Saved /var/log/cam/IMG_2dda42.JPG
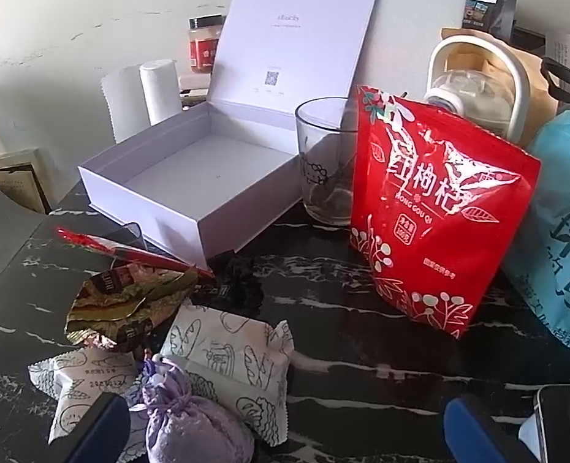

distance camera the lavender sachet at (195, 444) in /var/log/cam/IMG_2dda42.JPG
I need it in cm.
about 17.7 cm
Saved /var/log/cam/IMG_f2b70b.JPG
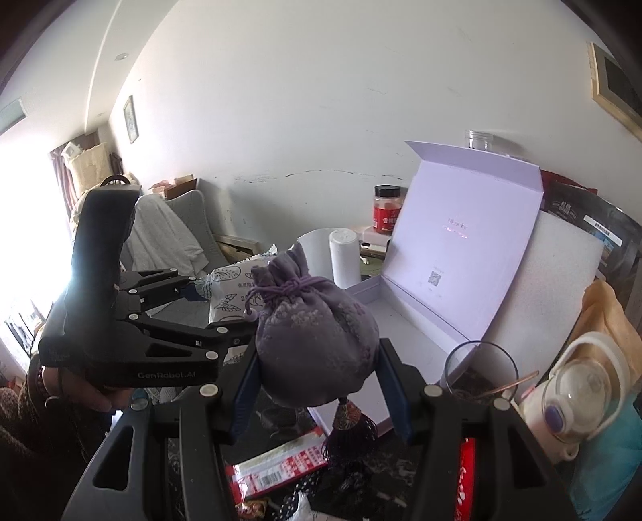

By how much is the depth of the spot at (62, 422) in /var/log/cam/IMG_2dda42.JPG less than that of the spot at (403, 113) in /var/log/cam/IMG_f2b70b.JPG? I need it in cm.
25.4 cm
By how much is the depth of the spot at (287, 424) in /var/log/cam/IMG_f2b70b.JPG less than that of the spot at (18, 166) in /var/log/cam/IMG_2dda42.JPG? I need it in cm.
63.8 cm
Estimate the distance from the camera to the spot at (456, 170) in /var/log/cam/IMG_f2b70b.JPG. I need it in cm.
about 31.8 cm
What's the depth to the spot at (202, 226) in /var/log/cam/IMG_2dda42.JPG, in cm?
about 30.9 cm
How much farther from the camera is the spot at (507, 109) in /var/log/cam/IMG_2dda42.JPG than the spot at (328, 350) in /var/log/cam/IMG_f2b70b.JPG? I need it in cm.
16.6 cm
